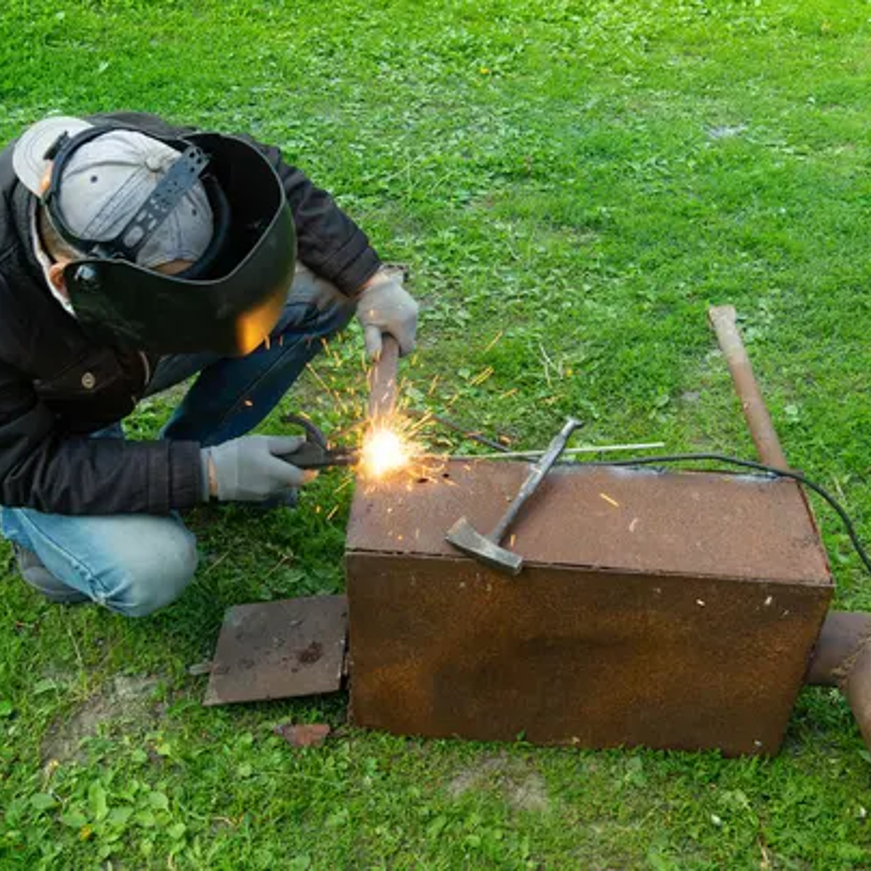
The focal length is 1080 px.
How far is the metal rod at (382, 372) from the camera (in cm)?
315.5
